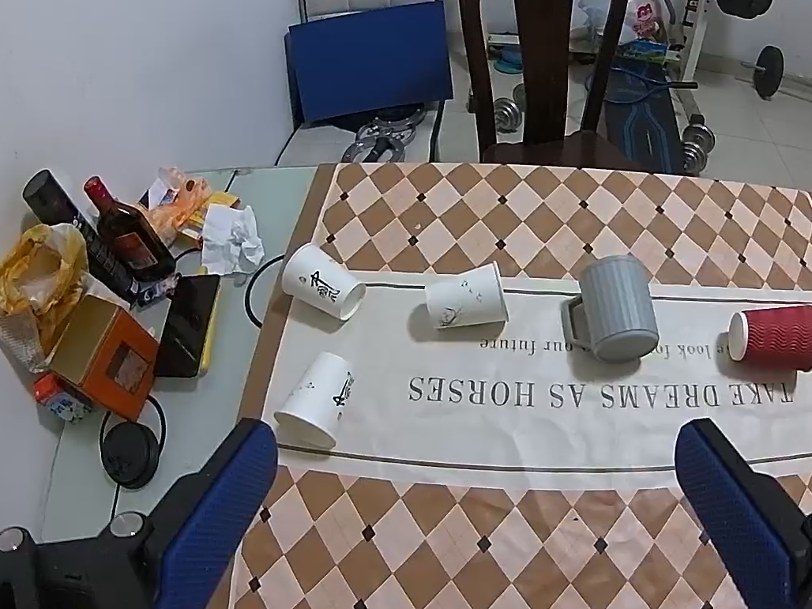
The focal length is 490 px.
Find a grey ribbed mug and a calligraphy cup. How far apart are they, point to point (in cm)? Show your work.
Grey ribbed mug: pixel (616, 302), depth ≈ 52.0 cm
Calligraphy cup: pixel (313, 276), depth ≈ 56.6 cm
Gap across the image ≈ 35.2 cm
Depth gap = 56.6 - 52.0 = 4.6 cm
Straight-line distance = sqrt(gap across the image^2 + depth gap^2) = sqrt(35.2^2 + 4.6^2) = 35.5 cm
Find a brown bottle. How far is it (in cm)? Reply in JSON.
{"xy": [129, 234], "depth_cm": 56.0}
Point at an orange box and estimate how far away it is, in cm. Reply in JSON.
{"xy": [107, 355], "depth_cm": 45.8}
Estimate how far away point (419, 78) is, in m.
1.28
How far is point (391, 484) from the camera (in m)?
0.48
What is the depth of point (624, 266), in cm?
53.8
